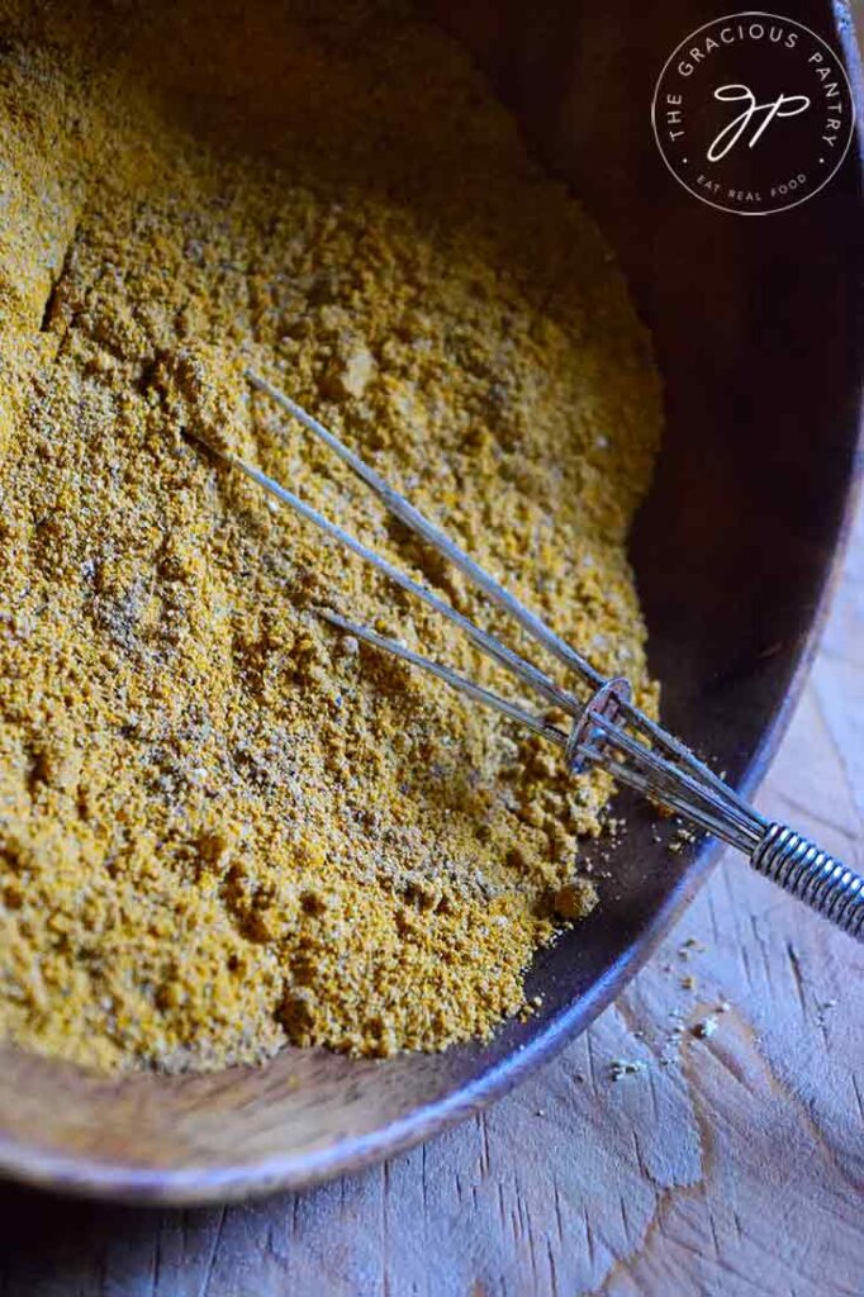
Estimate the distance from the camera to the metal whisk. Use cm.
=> 35 cm
